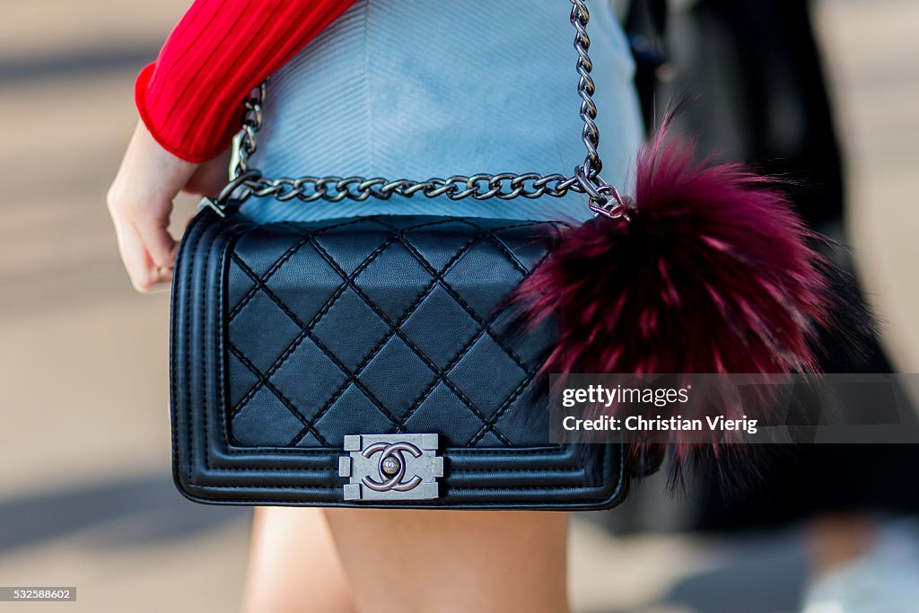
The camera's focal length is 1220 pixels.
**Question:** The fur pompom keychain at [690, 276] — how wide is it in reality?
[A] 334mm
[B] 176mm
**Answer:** B

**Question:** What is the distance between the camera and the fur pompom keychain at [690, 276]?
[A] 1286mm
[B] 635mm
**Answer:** B

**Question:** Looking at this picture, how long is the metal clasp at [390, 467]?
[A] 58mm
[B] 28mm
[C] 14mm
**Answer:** A

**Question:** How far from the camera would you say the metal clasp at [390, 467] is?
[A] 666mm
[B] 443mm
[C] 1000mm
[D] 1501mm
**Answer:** A

